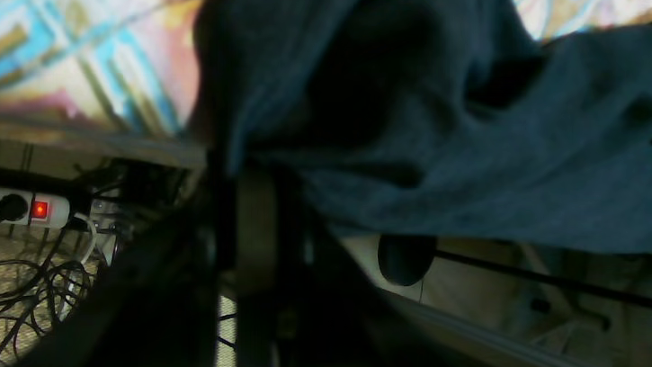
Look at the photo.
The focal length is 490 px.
Input: What depth would a depth sensor at the camera report for the surface at (464, 25) (millimeters)?
Output: 124 mm
Input: I'm trying to figure out how much farther back the surface at (4, 244) is than the surface at (283, 70). Any idea (millimeters)?
Output: 597 mm
Input: I'd like the distance from the camera to the surface at (30, 44). Answer in millimeters.
Output: 73 mm
Input: Does the surface at (198, 58) appear closer to the camera than the surface at (441, 22) in this picture? Write 1 for yes and 0 for no.
Output: 1
Input: I'd like the distance from the camera to the surface at (133, 138). Answer in millimeters.
Output: 96 mm
Input: How far is the surface at (30, 44) away from the surface at (283, 70) (millimeters)?
Output: 45 mm
